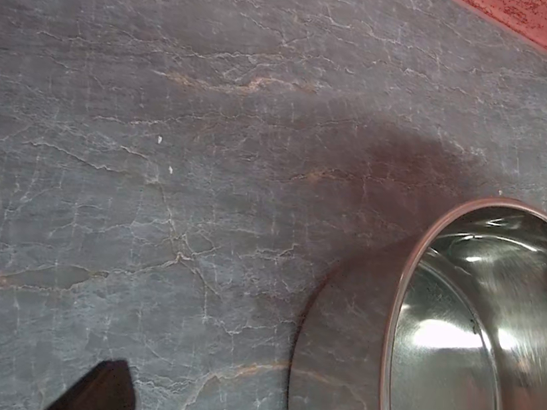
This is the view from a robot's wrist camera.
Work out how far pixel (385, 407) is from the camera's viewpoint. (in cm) Estimated at 26.0 centimetres.
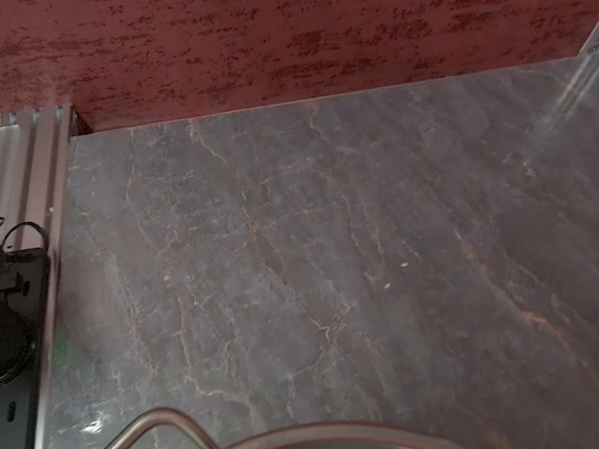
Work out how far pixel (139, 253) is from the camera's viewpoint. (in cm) Estimated at 42.1 centimetres.
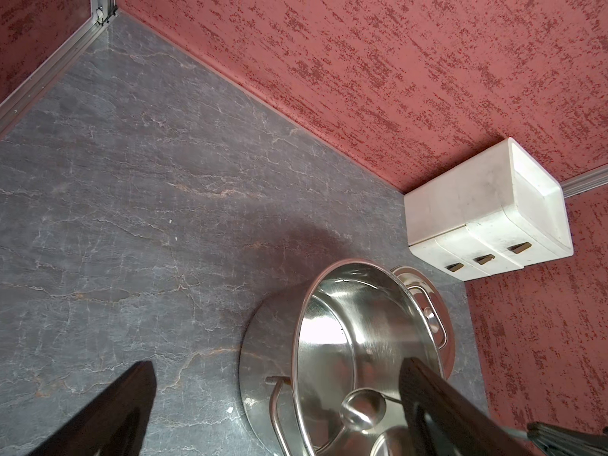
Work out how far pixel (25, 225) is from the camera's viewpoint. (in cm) Estimated at 28.8 centimetres.
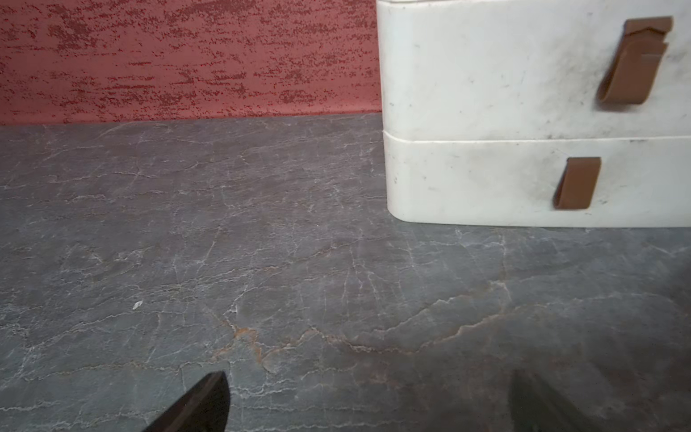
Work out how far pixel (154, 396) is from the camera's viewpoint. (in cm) Estimated at 19.2 centimetres.
